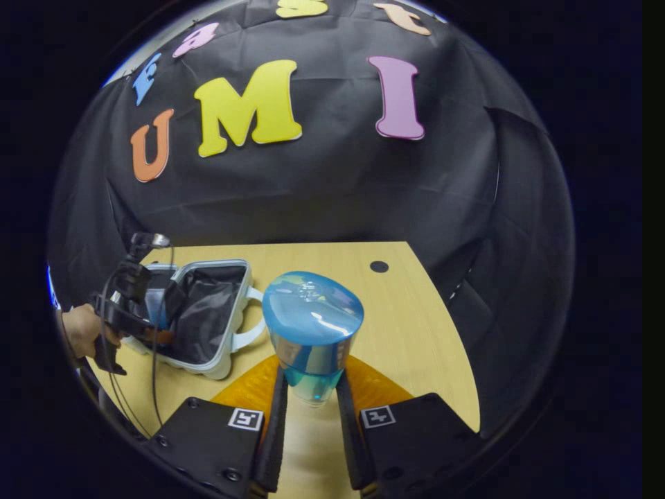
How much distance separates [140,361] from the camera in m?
0.32

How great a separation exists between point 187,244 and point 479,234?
1.25 m

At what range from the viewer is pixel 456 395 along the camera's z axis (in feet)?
0.96

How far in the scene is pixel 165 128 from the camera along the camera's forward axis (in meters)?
0.56

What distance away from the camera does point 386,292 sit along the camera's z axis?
1.873 ft

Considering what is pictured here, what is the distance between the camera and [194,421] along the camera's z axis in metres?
0.05

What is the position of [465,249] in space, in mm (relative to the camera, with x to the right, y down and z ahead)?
(581, -13, 877)

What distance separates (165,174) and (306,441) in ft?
3.32

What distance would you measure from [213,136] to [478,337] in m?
1.43

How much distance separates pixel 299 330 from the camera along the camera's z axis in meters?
0.07

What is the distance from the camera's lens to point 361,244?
31.25 inches

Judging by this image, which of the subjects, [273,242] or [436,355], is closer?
[436,355]

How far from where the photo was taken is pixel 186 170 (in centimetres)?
66.0

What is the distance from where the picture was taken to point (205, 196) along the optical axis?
712 mm

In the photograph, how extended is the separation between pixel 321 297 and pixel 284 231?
0.74 metres

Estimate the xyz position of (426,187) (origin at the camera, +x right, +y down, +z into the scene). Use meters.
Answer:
(0.328, -0.248, 0.721)

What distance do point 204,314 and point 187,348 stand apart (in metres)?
0.12

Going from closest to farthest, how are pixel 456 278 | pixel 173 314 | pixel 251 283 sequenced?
1. pixel 173 314
2. pixel 251 283
3. pixel 456 278

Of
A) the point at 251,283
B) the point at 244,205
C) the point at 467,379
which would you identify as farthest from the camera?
the point at 244,205

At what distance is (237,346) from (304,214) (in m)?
0.53

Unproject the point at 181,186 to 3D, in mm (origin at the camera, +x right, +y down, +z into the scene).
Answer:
(-555, -287, 692)

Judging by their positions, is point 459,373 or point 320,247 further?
point 320,247

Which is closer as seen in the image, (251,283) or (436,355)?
(436,355)
